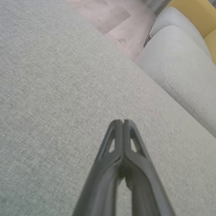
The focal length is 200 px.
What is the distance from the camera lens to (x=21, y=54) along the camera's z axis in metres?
0.20

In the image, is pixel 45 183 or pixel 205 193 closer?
pixel 45 183

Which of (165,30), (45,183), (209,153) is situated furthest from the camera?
(165,30)

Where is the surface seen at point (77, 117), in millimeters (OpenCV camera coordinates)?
(-28, 9, 191)

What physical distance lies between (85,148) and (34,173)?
48 millimetres

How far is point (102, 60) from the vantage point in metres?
0.30

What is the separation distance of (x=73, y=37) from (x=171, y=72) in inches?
16.71

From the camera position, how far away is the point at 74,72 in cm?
23.2

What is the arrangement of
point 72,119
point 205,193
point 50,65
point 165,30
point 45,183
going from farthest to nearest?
point 165,30, point 205,193, point 50,65, point 72,119, point 45,183

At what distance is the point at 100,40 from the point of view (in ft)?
1.15

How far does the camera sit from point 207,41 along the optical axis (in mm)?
2279

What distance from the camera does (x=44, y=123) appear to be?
0.17 meters

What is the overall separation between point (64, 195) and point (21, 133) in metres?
0.05

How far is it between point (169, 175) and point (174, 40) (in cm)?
92.5

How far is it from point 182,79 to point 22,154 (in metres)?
0.58

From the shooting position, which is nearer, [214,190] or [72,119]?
[72,119]

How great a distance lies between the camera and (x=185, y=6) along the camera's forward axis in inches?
97.02

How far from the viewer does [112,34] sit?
4.857 feet

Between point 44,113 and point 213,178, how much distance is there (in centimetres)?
24.8

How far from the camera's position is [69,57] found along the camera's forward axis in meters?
0.25

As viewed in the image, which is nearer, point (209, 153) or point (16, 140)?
point (16, 140)

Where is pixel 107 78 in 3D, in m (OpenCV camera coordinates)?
(0.000, -0.039, 0.270)

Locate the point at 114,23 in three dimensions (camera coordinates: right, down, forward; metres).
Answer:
(0.052, -0.685, 1.654)
